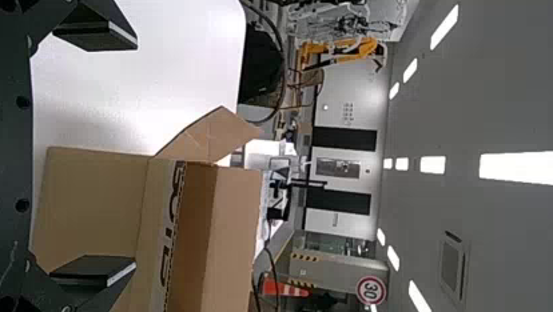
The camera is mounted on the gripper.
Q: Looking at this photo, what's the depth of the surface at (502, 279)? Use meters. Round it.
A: 2.73
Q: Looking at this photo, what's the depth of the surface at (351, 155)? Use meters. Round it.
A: 8.76
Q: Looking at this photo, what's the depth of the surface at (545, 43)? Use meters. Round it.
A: 2.49
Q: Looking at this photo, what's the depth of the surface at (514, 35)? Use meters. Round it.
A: 2.93
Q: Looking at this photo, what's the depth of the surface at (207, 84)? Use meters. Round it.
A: 0.55
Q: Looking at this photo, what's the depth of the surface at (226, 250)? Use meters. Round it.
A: 0.37
